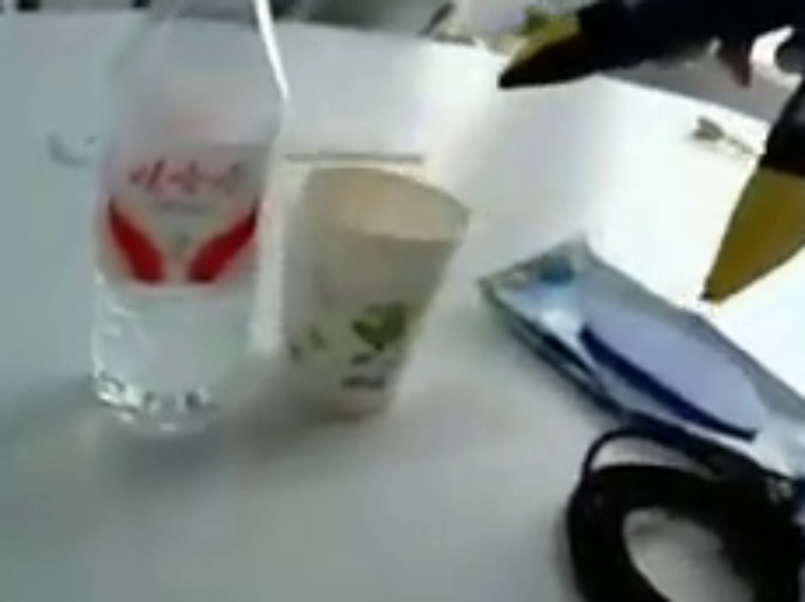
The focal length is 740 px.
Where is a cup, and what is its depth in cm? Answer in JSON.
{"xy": [376, 236], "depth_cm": 24.5}
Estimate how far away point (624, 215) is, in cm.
62.5
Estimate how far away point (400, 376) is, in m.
0.31
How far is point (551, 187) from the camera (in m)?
0.63
